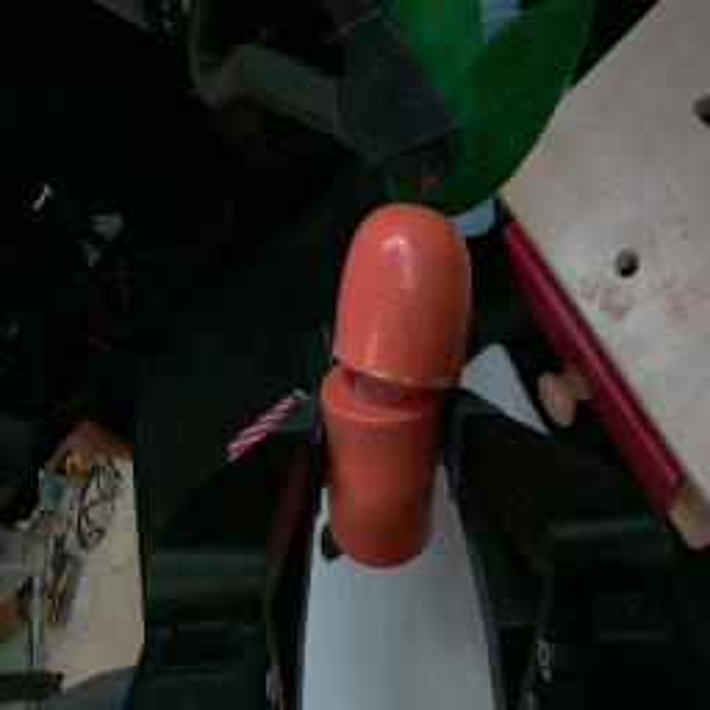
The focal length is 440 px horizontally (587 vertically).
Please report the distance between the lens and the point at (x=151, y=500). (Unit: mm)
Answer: 444 mm.
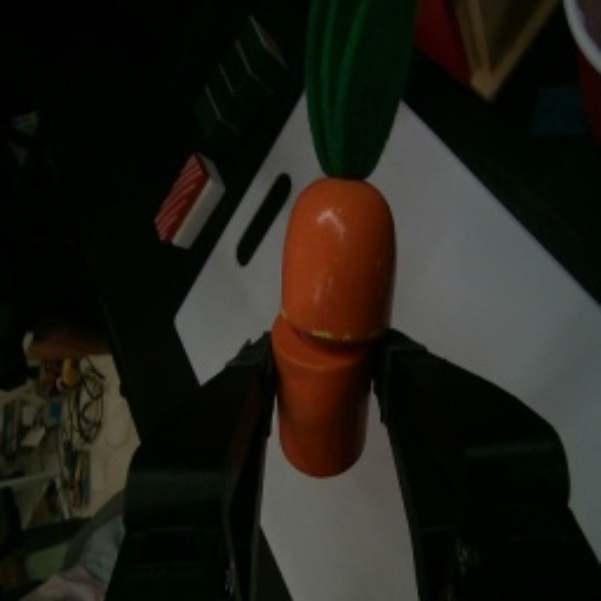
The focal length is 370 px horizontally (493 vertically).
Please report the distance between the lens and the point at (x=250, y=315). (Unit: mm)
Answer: 341 mm.
